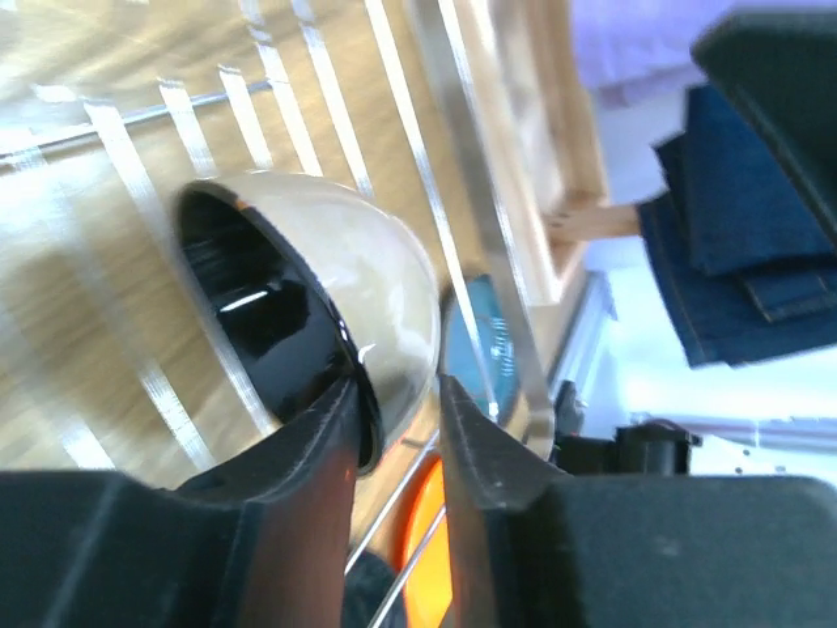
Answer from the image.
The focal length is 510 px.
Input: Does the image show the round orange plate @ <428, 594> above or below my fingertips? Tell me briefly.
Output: In the image, the round orange plate @ <428, 594> is below the fingertips.
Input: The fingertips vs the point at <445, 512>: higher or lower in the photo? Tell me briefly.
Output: In the photo, the fingertips appear higher than the point at <445, 512>.
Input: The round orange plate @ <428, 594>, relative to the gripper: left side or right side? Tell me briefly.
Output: To center on the round orange plate @ <428, 594>, the arm must translate right.
